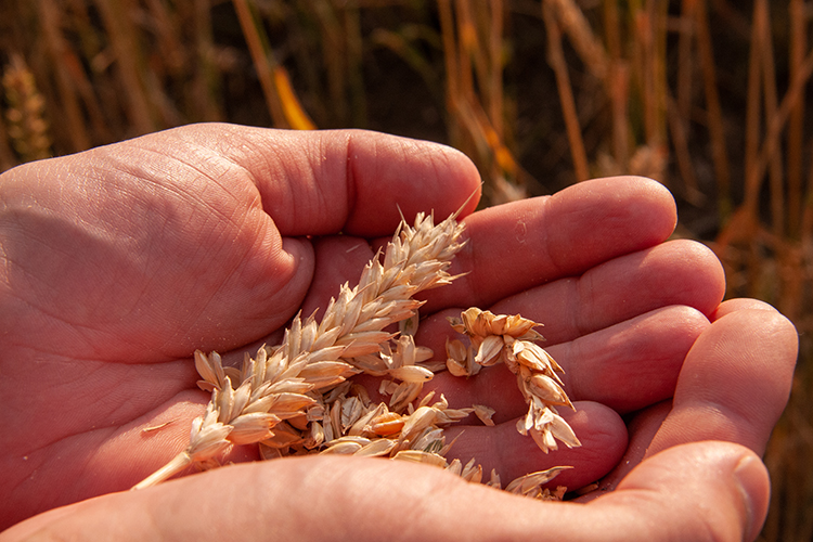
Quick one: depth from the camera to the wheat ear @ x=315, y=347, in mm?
182 millimetres.
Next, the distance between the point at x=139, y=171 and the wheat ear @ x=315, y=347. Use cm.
5.2 centimetres.
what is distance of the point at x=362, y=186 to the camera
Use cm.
20.7 centimetres.
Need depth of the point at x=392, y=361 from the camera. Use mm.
192 millimetres.
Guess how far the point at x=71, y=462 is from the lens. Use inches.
6.9 inches.
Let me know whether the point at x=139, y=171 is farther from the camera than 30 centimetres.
No.
